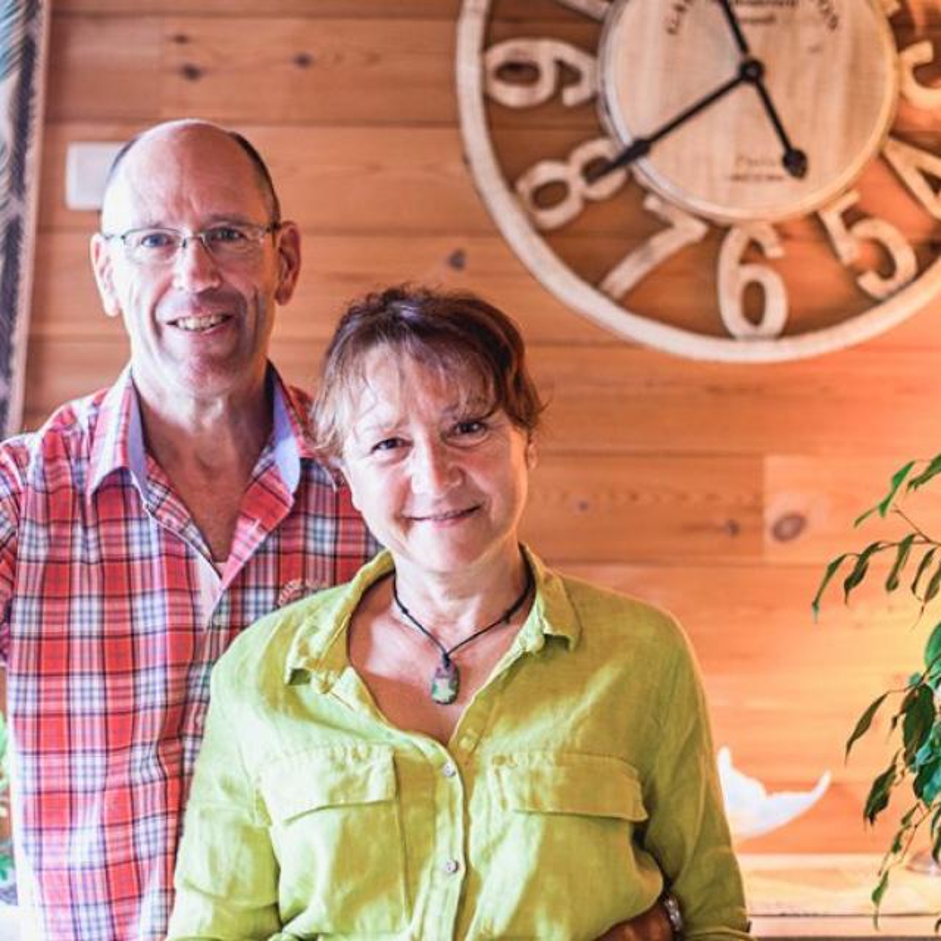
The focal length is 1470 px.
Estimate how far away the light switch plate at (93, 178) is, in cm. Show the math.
Endpoints: (92, 141), (92, 211)
Actual size ≈ 10.5 cm
Size in the image = 211 - 141 = 70 px
Depth = focal length × actual size / size in the image = 1470 × 10.5 / 70 = 220.5 cm
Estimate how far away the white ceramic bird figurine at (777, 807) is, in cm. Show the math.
Endpoints: (720, 780), (831, 780)
Actual size ≈ 15.4 cm
Size in the image = 831 - 720 = 111 px
Depth = focal length × actual size / size in the image = 1470 × 15.4 / 111 = 203.9 cm
